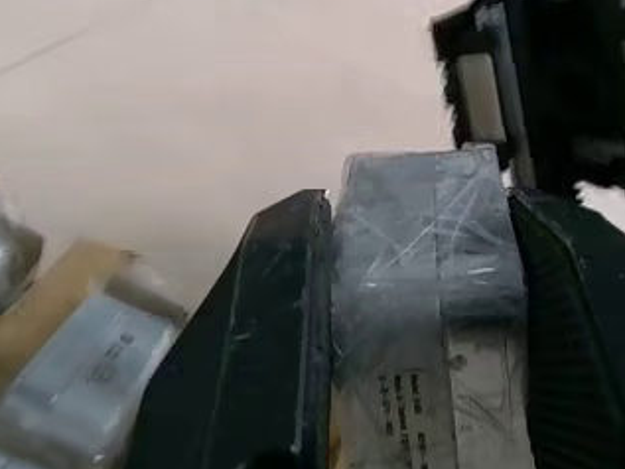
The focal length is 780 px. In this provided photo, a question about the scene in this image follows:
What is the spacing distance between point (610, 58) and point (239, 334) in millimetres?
93

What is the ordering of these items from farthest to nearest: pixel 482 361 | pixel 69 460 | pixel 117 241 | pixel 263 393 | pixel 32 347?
pixel 117 241
pixel 32 347
pixel 69 460
pixel 482 361
pixel 263 393

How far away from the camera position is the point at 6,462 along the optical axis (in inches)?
6.27

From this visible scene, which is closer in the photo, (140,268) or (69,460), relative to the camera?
(69,460)

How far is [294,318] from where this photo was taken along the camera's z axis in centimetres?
7.0

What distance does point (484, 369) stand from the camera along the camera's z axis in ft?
0.28

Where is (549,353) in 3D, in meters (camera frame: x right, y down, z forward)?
(0.023, 0.012, 0.077)

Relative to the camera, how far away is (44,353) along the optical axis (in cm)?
18.4

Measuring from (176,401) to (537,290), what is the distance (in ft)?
0.13

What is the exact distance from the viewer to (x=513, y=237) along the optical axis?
0.09m

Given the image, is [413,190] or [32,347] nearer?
[413,190]

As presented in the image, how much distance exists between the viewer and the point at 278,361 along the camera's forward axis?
6.5 cm

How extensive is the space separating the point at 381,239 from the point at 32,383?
116 millimetres

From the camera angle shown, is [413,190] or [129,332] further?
[129,332]

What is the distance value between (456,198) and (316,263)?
0.95 inches

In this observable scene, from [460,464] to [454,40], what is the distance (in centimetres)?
8.8

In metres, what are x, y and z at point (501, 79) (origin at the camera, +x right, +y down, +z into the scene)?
(0.036, -0.029, 0.144)

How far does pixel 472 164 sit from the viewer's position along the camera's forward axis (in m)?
0.10

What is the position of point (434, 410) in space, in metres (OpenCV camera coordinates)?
(0.014, 0.019, 0.088)

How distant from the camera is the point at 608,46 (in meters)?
0.13

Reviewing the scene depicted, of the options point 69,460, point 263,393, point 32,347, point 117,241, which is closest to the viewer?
point 263,393

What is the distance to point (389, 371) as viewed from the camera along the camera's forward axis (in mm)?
85
